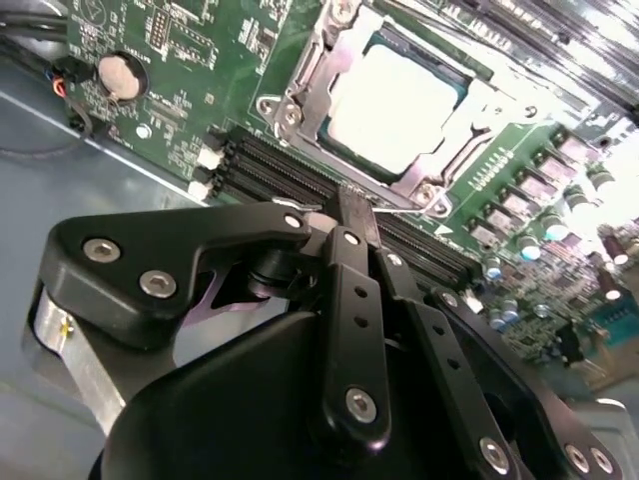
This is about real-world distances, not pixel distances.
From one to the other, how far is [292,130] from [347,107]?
2.9 centimetres

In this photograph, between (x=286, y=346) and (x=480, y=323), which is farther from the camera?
(x=480, y=323)

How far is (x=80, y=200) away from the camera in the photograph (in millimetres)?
180

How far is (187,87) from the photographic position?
182 mm

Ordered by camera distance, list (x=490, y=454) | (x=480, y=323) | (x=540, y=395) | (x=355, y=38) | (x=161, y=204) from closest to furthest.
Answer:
(x=490, y=454), (x=540, y=395), (x=480, y=323), (x=355, y=38), (x=161, y=204)

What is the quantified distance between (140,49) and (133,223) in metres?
0.132

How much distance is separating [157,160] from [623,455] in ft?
0.855

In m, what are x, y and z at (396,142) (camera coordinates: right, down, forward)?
(0.033, -0.040, 0.166)

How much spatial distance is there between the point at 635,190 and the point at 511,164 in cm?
5.1

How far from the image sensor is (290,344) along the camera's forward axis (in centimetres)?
7.7

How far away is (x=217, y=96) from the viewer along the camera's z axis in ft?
0.593

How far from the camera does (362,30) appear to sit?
5.69 inches

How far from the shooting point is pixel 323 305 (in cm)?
8.8

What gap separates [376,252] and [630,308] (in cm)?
15.3

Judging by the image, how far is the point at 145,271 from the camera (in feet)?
0.237

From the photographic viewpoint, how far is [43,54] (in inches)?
8.09

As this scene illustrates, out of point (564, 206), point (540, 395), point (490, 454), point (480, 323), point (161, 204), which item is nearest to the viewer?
point (490, 454)

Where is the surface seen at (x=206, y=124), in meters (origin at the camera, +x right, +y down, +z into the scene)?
(-0.054, -0.055, 0.191)

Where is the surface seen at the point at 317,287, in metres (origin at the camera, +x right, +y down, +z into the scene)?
(0.000, 0.013, 0.103)

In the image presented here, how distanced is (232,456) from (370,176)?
0.146 meters

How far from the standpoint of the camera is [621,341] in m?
0.197

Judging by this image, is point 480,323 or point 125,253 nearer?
point 125,253

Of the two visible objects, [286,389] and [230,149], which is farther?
[230,149]
